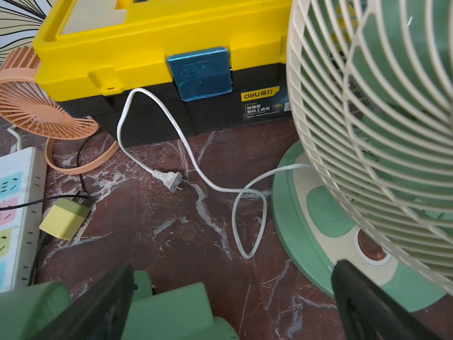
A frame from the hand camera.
the yellow toolbox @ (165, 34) in-plane fingertip correction:
left by 68 mm, up by 94 mm
the white two-pin plug sideways distance from gripper:
left by 93 mm
the yellow adapter forward distance from tips along the approach axis:
149 mm
the yellow adapter left or right of hand:
left
forward gap from the jaw tips along the approach axis to the yellow toolbox:
171 mm
